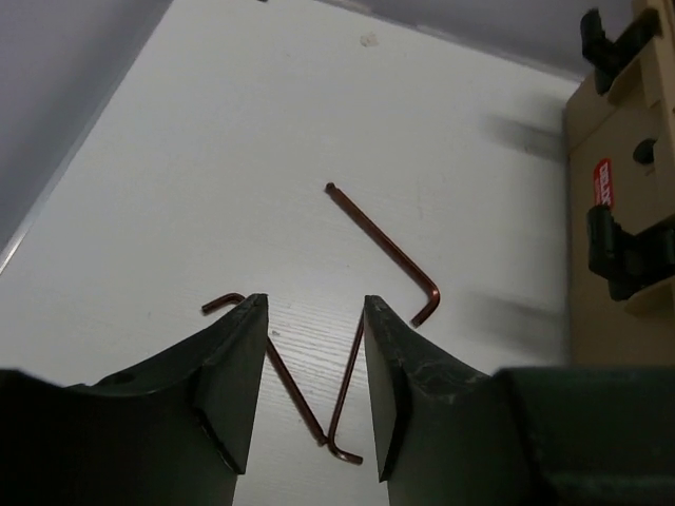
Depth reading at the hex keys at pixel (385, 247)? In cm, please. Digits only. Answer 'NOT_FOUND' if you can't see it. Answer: 44.1
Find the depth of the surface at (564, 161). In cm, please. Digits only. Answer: 54.6
